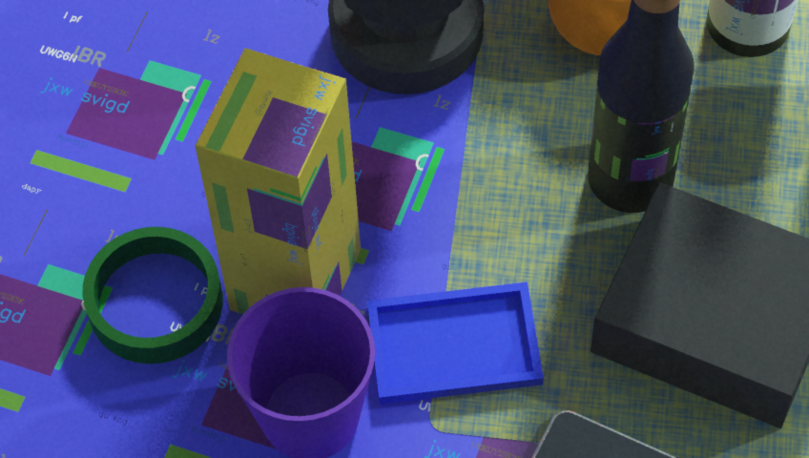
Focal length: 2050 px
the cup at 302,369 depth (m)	1.3
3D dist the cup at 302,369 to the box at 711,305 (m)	0.3
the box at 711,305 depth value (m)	1.3
